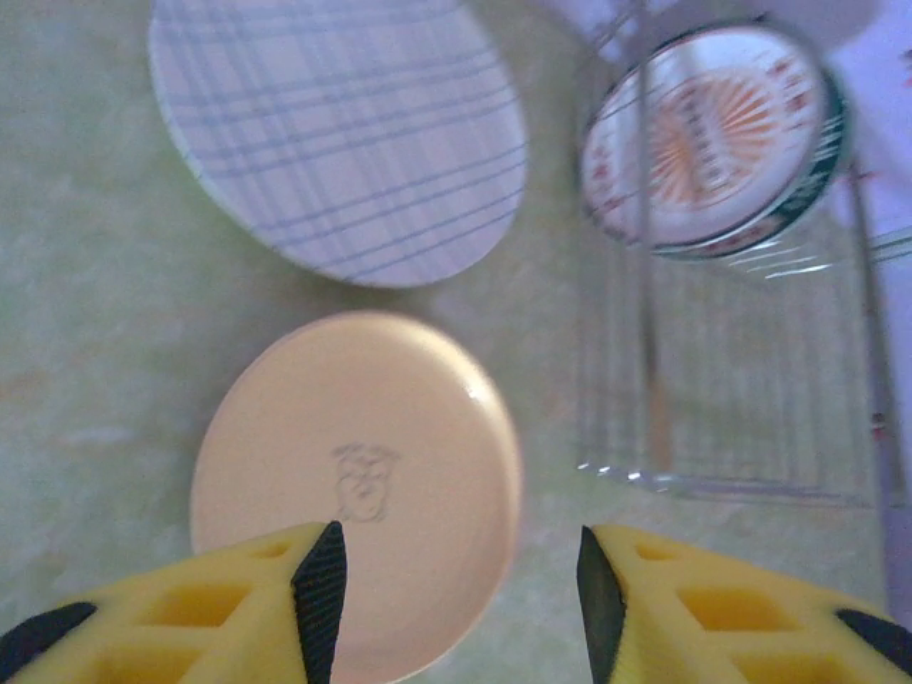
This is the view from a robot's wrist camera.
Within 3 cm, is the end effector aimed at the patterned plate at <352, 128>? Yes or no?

No.

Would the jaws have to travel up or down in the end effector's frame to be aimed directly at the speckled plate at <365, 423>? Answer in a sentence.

In the tool frame, pointing straight at the speckled plate at <365, 423> requires the gripper to move down.

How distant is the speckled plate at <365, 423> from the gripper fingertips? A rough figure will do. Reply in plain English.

Straight-line range from the fingertips to the speckled plate at <365, 423>: 0.26 m.

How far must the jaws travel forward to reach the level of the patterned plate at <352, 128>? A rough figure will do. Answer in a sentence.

In the gripper's forward direction, the gap from the tips to the patterned plate at <352, 128> measures 0.31 m.

